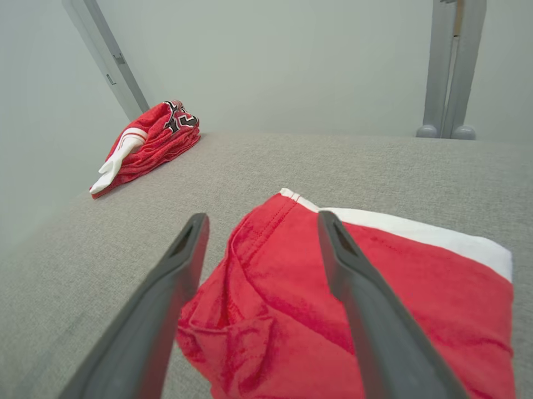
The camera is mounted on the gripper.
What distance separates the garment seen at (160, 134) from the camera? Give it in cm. From the viewpoint of this photo, the garment seen at (160, 134) is 45.8cm away.
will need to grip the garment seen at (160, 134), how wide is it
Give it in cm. Side to side, the width of the garment seen at (160, 134) is about 7.7cm.
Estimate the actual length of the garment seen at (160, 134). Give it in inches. At full length, the garment seen at (160, 134) measures close to 7.3in.
